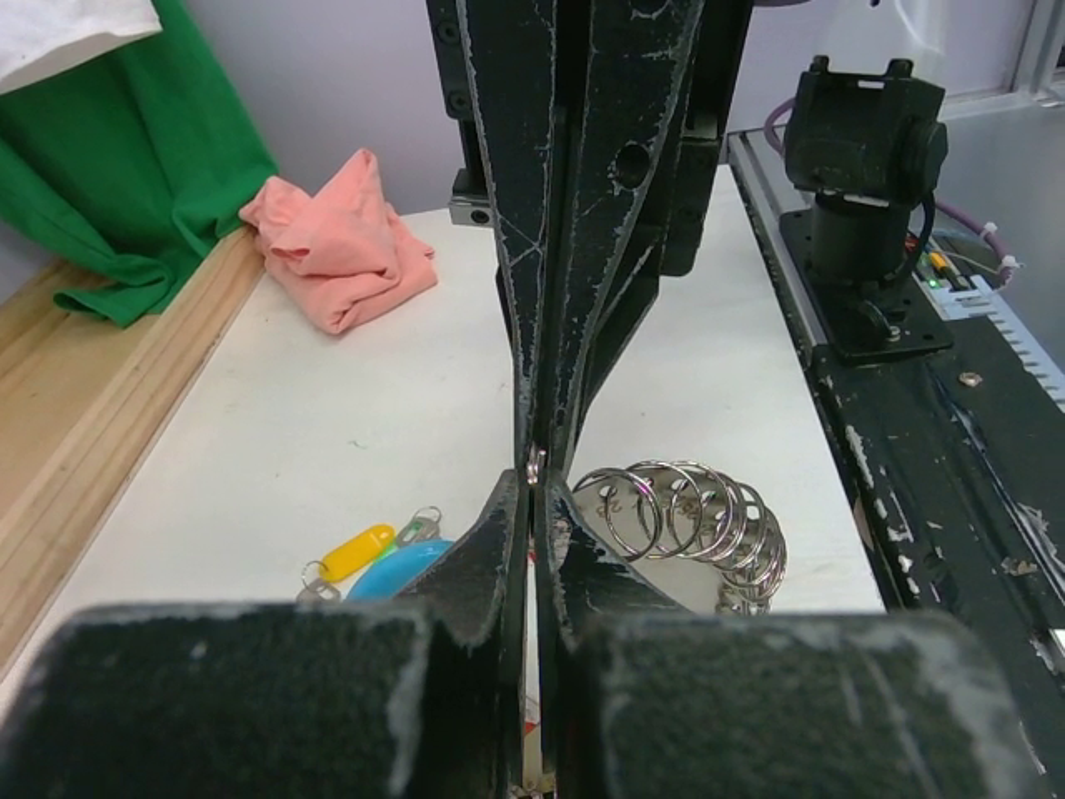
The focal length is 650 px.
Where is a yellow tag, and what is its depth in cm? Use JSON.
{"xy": [353, 556], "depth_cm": 37.7}
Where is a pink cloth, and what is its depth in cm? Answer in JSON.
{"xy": [338, 248], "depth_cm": 56.3}
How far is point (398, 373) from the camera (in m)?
0.507
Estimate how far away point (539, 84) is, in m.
0.128
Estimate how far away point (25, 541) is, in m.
0.390
